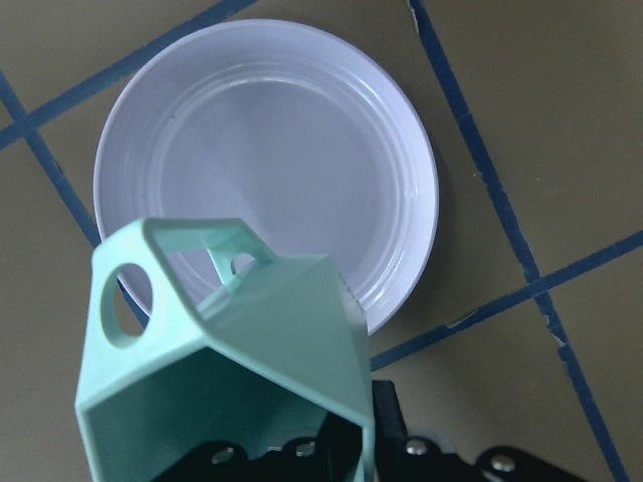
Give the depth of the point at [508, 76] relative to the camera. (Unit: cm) 27.8cm
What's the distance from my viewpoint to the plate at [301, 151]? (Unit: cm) 28.5cm
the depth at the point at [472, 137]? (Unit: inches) 11.2in
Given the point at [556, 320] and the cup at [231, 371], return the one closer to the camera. The cup at [231, 371]
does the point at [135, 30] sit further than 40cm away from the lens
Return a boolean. False
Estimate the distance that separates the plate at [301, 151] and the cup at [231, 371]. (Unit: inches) 5.7in
